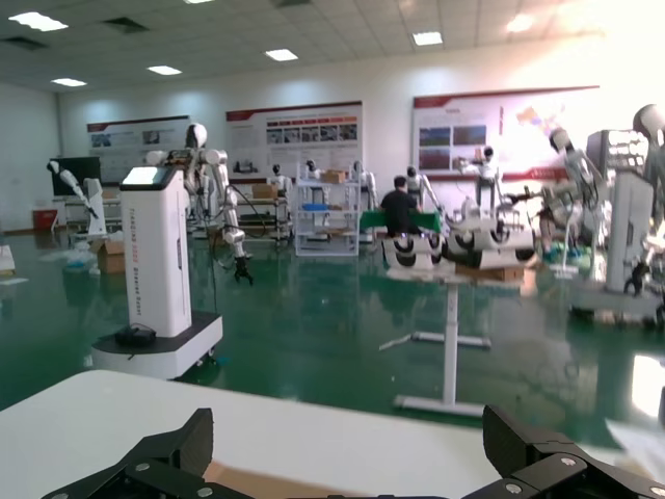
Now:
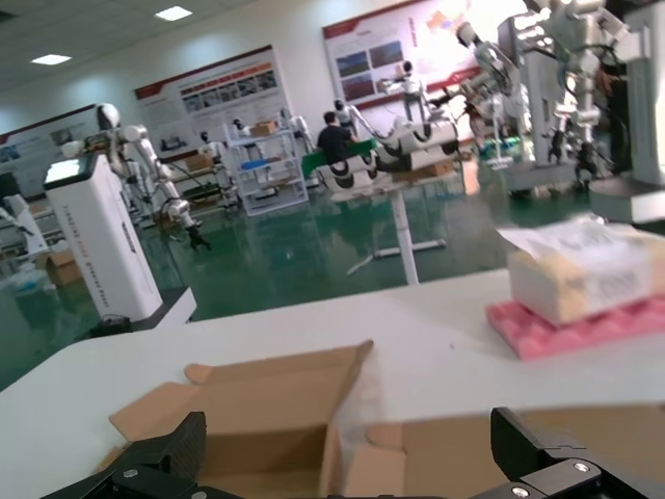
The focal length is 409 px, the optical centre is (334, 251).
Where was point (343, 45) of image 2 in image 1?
[429, 117]
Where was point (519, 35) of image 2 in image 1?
[610, 149]
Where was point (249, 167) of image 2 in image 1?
[310, 209]
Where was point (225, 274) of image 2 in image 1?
[258, 309]
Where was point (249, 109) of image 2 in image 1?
[325, 154]
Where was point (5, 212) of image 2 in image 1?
[81, 191]
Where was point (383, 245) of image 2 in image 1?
[422, 323]
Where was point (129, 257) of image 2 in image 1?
[174, 273]
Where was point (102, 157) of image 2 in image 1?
[179, 173]
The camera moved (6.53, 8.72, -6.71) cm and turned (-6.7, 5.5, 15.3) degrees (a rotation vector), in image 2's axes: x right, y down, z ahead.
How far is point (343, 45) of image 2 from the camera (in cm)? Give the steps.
In image 1: (429, 117)
Lens distortion: small
Without the rotation = (429, 117) rotated by (6.7, -5.5, -15.3) degrees = (346, 48)
Parallax in x = 346 − 343 = 3 px, too small to triangulate
Depth by eye ≈ 597.1 cm
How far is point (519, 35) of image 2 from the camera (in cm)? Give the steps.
In image 1: (610, 149)
Lens distortion: small
Without the rotation = (610, 149) rotated by (6.7, -5.5, -15.3) degrees = (526, 39)
Parallax in x = 526 − 519 = 7 px, too small to triangulate
Depth by eye ≈ 487.2 cm
